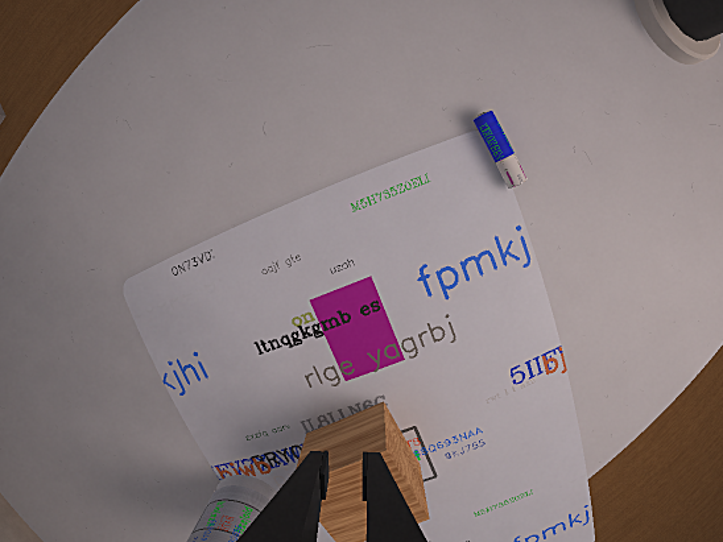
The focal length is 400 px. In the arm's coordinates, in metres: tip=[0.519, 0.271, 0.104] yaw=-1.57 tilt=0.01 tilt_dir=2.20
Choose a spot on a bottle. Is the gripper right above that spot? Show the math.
Bottle: pixel (222, 524)
Going straight down, the gripper lands at: (355, 374)
Offset right in the image ≈ -0.089 m
Offset up in the image ≈ -0.095 m
Image right, in the arm's axes = (cos(yaw), sin(yaw)) = (cos(-1.57), sin(-1.57)) = (0.001, -1.000)
Image up, in the arm's axes = (-sin(yaw), cos(yaw)) = (1.000, 0.001)
Move = offset right * image right + offset up * image up = -0.089 * (0.001, -1.000) + (-0.095) * (1.000, 0.001) = (-0.095, 0.089) m
Target = tip + move = (0.519, 0.271) + (-0.095, 0.089) = (0.424, 0.360) m
Length of the move = sqrt((-0.095)^2 + 0.089^2) = 0.130 m
Lined up (within 0.02 m)? 0.130 >= 0.02, so no
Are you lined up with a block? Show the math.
Block: pixel (347, 470)
Going straight down, the gripper lands at: (355, 374)
Offset right in the image ≈ -0.002 m
Offset up in the image ≈ -0.035 m
Image right, in the arm's axes = (cos(yaw), sin(yaw)) = (cos(-1.57), sin(-1.57)) = (0.001, -1.000)
Image up, in the arm's axes = (-sin(yaw), cos(yaw)) = (1.000, 0.001)
Move = offset right * image right + offset up * image up = -0.002 * (0.001, -1.000) + (-0.035) * (1.000, 0.001) = (-0.035, 0.002) m
Target = tip + move = (0.519, 0.271) + (-0.035, 0.002) = (0.484, 0.273) m
Length of the move = sqrt((-0.035)^2 + 0.002^2) = 0.035 m
Lined up (within 0.02 m)? 0.035 >= 0.02, so no
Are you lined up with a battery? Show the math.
Battery: pixel (500, 149)
Going straight down, the gripper lands at: (355, 374)
Offset right in the image ≈ 0.091 m
Offset up in the image ≈ 0.150 m
Image right, in the arm's axes = (cos(yaw), sin(yaw)) = (cos(-1.57), sin(-1.57)) = (0.001, -1.000)
Image up, in the arm's axes = (-sin(yaw), cos(yaw)) = (1.000, 0.001)
Move = offset right * image right + offset up * image up = 0.091 * (0.001, -1.000) + 0.150 * (1.000, 0.001) = (0.150, -0.091) m
Target = tip + move = (0.519, 0.271) + (0.150, -0.091) = (0.669, 0.180) m
Length of the move = sqrt(0.150^2 + (-0.091)^2) = 0.175 m
Lined up (within 0.02 m)? 0.175 >= 0.02, so no
